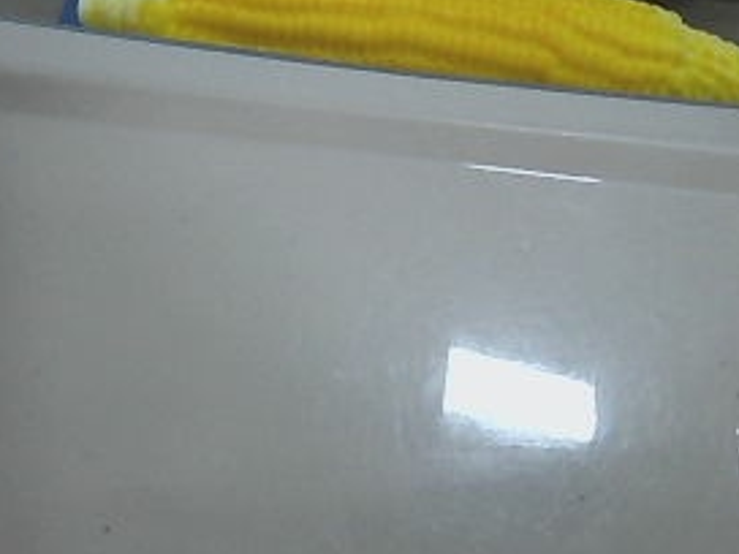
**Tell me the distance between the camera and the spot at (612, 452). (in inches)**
9.6

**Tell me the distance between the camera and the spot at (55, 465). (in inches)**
9.2

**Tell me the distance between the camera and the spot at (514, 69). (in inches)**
13.6

